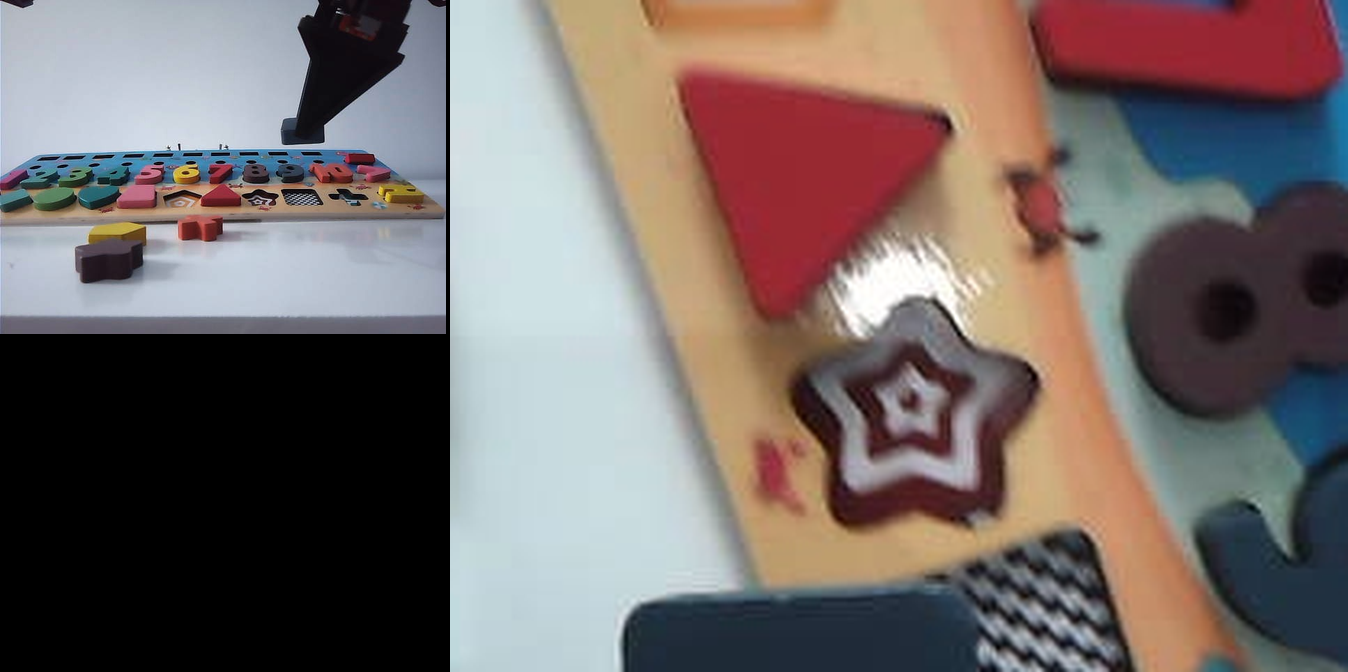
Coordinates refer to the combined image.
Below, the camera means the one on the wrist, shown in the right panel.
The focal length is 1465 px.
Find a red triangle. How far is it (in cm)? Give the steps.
Position in the image: (799, 178)
Edge pixels: (781, 317), (818, 87)
Span in pixels = √((818 - 781)² + (317 - 87)²) = 233 px
Real span ≈ 3.0 cm
Depth = focal length · real span / span in pixels = 1465 · 3.0 / 233 = 18.9 cm
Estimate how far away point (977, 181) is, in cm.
19.9
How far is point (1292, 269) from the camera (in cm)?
19.6
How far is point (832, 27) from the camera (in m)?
0.20
